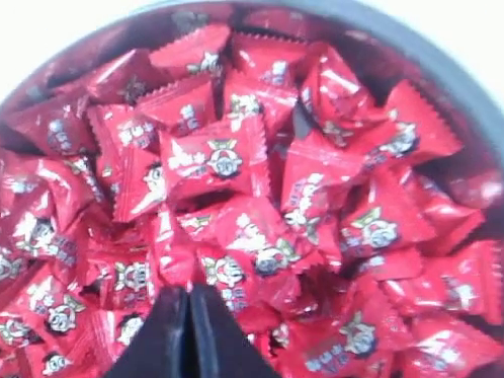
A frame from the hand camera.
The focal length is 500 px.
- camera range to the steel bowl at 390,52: 16.8 cm
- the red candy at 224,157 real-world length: 3.8 cm
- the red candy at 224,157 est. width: 2.5 cm
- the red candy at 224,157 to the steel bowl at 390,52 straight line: 6.6 cm
